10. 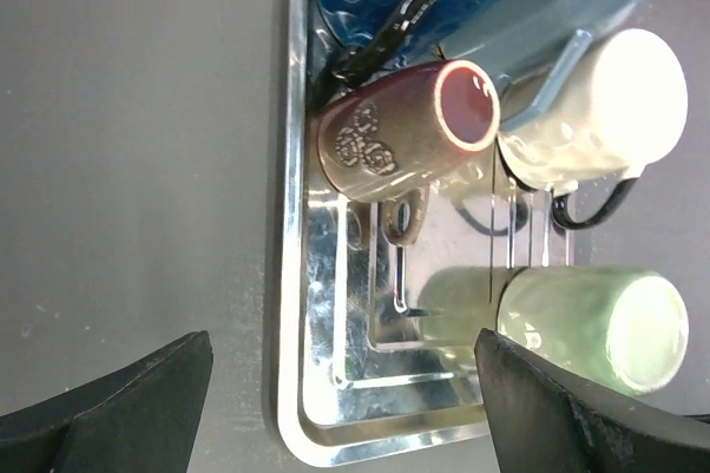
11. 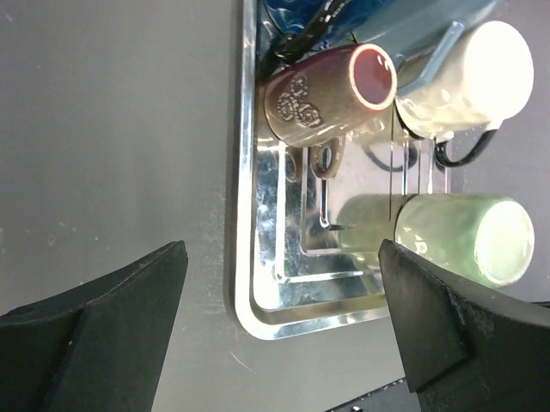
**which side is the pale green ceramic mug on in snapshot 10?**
right

